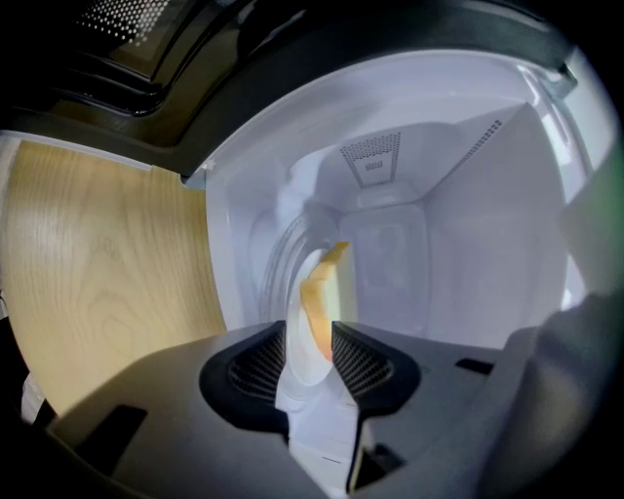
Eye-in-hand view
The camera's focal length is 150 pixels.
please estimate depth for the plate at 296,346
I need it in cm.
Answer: 11.8 centimeters
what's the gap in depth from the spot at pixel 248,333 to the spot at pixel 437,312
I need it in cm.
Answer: 13.9 centimeters
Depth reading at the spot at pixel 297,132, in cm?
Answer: 6.2 centimeters
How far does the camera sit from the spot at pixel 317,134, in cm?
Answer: 6.3 centimeters
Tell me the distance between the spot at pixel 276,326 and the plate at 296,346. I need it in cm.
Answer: 3.9 centimeters
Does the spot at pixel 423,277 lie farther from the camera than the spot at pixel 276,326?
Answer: yes
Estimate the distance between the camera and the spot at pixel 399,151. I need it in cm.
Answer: 12.0 centimeters
